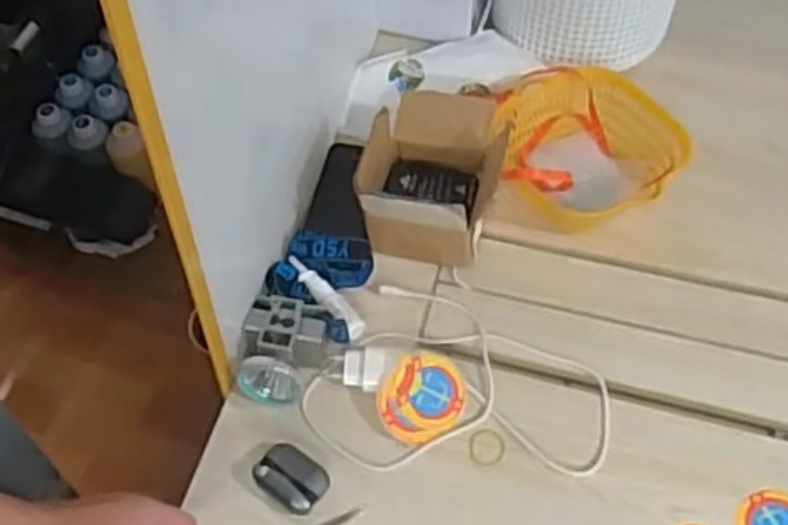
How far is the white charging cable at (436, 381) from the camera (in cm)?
79.4
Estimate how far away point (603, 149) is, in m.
0.87
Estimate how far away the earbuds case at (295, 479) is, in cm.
76.8
